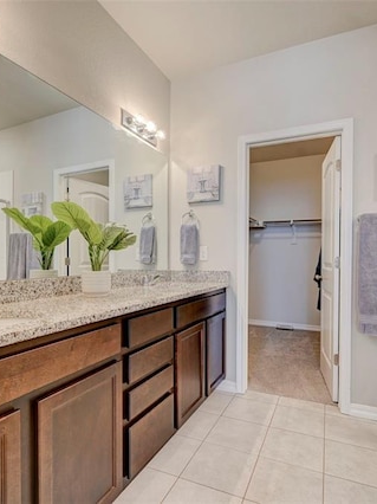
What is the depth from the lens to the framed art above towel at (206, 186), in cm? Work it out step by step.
Opposite edges: (204, 166), (204, 202)
Actual size across the view ≈ 30.3 cm
Size in the image = 202 - 166 = 36 px
Focal length ≈ 310 px
Distance = focal length · actual size / size in the image = 310 · 30.3 / 36 = 260.9 cm
